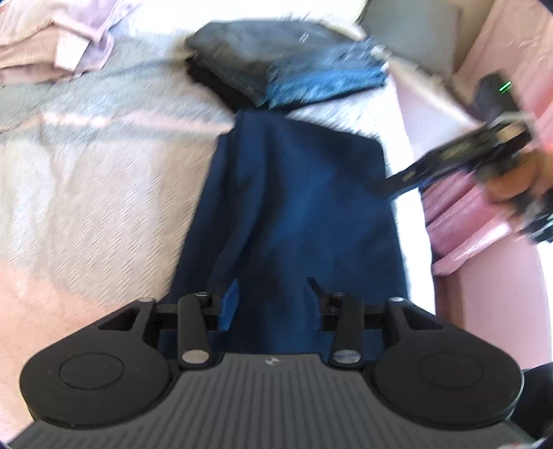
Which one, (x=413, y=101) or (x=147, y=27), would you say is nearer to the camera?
(x=147, y=27)

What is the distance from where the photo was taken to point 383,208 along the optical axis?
25.1cm

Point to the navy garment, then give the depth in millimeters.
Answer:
(294, 214), 229 millimeters

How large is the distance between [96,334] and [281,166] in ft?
0.710

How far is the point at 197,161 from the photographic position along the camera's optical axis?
29.6cm

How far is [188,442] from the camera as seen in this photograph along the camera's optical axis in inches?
1.38

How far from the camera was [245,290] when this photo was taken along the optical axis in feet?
0.652

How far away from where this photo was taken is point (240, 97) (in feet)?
1.186

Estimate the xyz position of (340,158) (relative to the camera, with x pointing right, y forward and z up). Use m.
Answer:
(0.069, 0.269, 0.076)

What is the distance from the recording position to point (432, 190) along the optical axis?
807mm

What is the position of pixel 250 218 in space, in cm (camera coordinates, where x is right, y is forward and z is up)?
(-2.3, 22.2, 0.9)

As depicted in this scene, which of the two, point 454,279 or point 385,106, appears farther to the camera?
point 454,279

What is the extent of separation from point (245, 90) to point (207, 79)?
0.086 metres

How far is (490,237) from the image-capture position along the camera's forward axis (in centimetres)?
59.2

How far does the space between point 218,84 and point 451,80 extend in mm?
868

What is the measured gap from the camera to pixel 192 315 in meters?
0.082

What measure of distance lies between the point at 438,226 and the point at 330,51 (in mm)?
723

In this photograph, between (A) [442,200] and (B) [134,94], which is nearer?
(B) [134,94]
